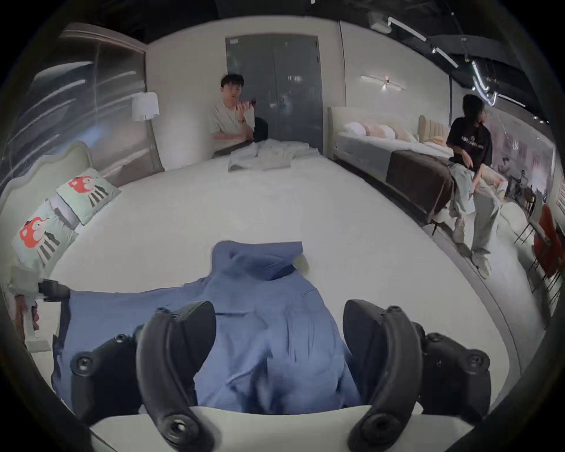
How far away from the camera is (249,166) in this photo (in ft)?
2.383

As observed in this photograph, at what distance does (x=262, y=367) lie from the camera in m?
0.145

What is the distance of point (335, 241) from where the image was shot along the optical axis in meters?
0.314

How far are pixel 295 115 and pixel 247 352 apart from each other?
9.478 ft

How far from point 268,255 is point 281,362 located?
0.144 m

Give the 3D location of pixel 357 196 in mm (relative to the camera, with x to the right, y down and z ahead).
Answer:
(220, -89, 458)

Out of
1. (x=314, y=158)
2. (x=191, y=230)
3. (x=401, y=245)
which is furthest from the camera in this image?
(x=314, y=158)

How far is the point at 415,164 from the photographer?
1.027 meters

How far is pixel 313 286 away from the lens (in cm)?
22.6

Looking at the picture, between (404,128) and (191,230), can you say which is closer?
(191,230)

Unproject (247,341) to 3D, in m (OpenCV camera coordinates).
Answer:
(-0.043, 0.139, 0.169)

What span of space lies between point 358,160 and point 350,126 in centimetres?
73.9

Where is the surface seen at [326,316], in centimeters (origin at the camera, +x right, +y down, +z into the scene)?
(5.5, 11.3, 18.7)

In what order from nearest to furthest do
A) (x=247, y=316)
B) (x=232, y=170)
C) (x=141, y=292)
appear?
(x=247, y=316) → (x=141, y=292) → (x=232, y=170)

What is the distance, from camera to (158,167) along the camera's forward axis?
2.058 m

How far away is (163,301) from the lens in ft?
0.689

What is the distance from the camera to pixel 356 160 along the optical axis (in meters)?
1.942

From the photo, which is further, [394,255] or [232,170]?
[232,170]

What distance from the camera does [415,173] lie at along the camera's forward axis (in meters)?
1.047

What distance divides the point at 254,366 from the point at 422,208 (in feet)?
4.849

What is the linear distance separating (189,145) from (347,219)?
2.725 metres

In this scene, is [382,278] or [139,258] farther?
[139,258]

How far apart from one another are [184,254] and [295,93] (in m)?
2.814
